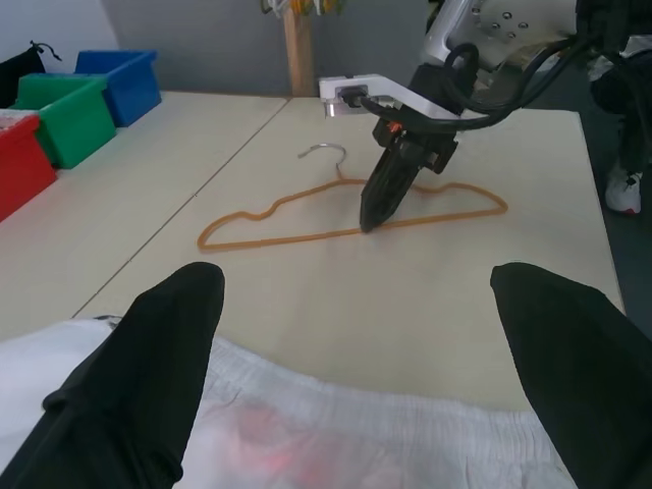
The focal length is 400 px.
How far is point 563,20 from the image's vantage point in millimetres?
230

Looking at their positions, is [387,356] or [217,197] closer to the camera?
[387,356]

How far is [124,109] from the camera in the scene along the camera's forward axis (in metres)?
0.599

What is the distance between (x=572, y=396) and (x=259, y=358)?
21.0 centimetres

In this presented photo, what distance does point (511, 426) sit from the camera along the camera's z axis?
20.4cm

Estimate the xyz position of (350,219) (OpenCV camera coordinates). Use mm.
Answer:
(26, -27, 380)

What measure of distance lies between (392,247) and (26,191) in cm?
42.4

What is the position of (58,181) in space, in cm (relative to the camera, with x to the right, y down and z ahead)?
(-33.0, -8.3, 49.5)

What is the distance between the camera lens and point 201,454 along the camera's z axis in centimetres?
21.7

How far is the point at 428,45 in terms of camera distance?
291 mm

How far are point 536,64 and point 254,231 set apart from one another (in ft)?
0.851

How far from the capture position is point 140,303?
75 millimetres

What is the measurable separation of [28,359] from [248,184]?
0.267m

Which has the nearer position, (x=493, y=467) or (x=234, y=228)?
(x=493, y=467)

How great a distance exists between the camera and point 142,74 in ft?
2.035

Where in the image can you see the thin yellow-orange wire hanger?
(308, 238)

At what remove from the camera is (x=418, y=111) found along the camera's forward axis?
28.8 cm

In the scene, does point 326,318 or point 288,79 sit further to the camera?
point 288,79
